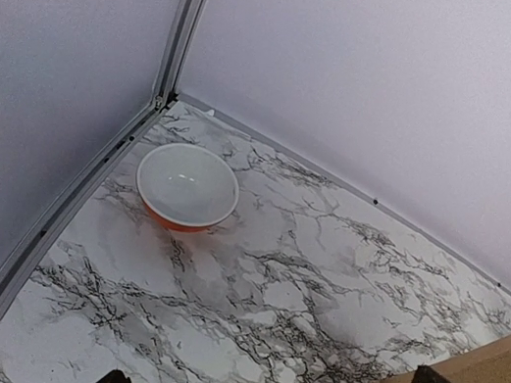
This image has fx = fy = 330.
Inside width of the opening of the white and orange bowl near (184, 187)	0.108 m
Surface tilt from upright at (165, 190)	58 degrees
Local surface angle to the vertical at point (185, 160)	42 degrees
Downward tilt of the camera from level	45 degrees
